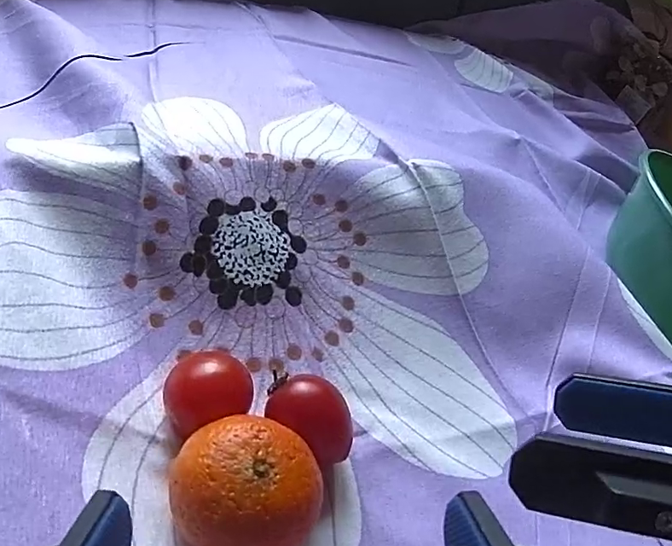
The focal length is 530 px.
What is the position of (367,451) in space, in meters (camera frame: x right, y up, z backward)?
(0.011, -0.062, -0.174)

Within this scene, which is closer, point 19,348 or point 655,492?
point 655,492

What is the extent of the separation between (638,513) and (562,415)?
0.062 meters

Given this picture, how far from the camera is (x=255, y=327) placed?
19.1 centimetres

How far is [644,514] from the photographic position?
85 millimetres

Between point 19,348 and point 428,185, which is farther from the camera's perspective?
point 428,185

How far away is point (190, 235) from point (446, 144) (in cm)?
21.8

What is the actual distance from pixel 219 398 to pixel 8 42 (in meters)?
0.325

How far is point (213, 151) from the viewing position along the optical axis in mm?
219

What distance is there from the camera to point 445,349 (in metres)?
0.217

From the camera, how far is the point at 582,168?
1.267ft

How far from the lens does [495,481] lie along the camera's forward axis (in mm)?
180

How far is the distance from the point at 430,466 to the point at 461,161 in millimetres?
170

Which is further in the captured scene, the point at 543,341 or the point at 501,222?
the point at 501,222

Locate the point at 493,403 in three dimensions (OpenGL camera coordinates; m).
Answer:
(0.066, -0.052, -0.206)

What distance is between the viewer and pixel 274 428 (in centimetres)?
13.5

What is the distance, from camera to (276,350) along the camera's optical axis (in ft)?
0.621

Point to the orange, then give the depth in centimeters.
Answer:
(246, 491), 11.8 centimeters
